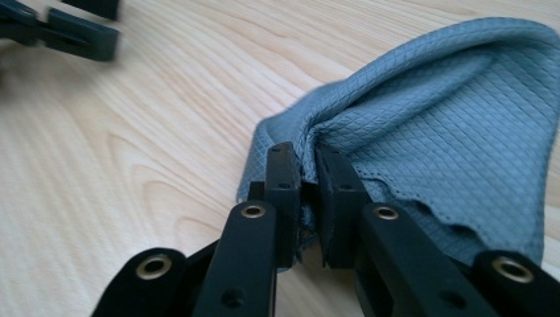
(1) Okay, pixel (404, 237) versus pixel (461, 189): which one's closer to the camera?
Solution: pixel (404, 237)
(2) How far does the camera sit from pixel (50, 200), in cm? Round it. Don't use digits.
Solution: fifteen centimetres
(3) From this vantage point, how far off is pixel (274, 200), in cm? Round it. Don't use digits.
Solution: eight centimetres
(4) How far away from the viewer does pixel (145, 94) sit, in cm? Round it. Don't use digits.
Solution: nineteen centimetres
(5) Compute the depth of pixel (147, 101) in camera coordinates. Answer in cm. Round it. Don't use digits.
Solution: eighteen centimetres
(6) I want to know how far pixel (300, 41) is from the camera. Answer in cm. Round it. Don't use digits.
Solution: twenty centimetres
